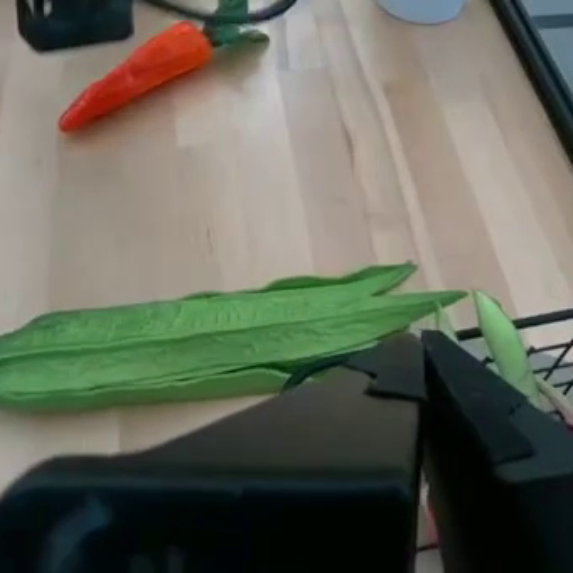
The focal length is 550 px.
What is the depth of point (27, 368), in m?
0.308
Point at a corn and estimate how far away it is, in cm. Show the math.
Position in the image: (176, 353)
Endpoints: (180, 299), (194, 400)
Apparent span = √((194 - 180)² + (400 - 299)²) = 102 px
Physical span ≈ 6.4 cm
Distance = focal length × physical span / apparent span = 550 × 6.4 / 102 = 34.5 cm
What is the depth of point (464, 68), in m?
0.535
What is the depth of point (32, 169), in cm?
43.3
